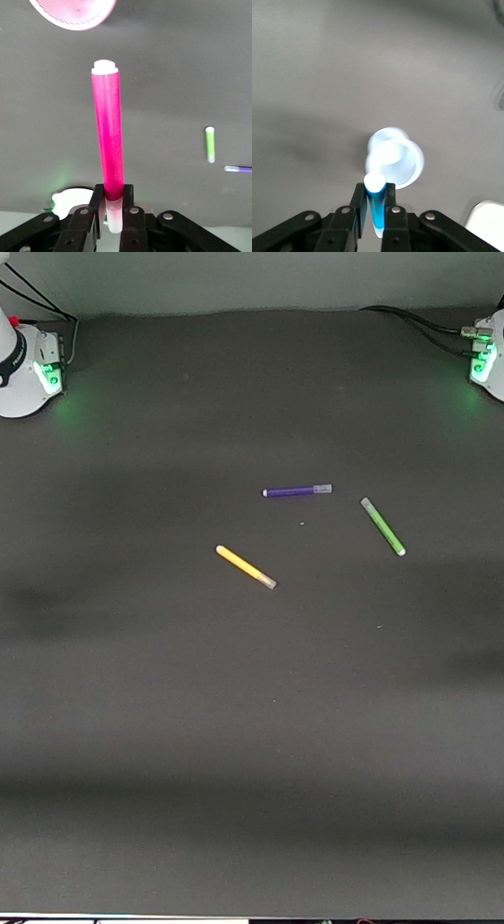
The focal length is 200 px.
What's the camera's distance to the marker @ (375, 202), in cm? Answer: 15.2
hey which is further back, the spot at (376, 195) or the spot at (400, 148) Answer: spot at (400, 148)
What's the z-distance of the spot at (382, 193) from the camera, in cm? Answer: 14.5
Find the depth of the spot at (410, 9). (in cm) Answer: 37.7
